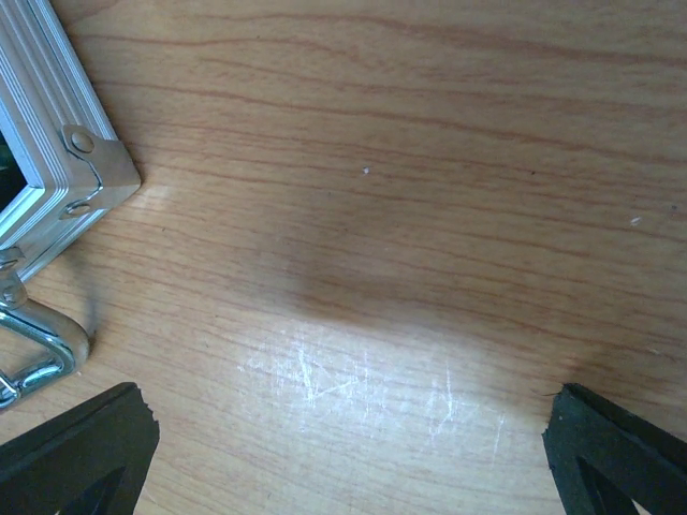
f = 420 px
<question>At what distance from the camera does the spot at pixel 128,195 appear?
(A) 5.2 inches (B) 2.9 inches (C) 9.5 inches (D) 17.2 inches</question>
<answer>A</answer>
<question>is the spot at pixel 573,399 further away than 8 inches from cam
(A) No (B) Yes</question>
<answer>A</answer>
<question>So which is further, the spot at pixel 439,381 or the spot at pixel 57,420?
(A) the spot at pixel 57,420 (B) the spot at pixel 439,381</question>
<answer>B</answer>
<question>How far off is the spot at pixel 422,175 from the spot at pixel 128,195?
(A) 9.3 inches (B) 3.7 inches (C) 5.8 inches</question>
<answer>B</answer>
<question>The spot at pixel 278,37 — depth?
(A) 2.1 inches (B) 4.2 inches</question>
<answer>B</answer>
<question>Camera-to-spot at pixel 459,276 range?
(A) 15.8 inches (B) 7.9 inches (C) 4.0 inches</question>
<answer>C</answer>
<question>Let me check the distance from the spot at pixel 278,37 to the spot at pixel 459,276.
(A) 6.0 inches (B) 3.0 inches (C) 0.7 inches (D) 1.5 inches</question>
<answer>B</answer>
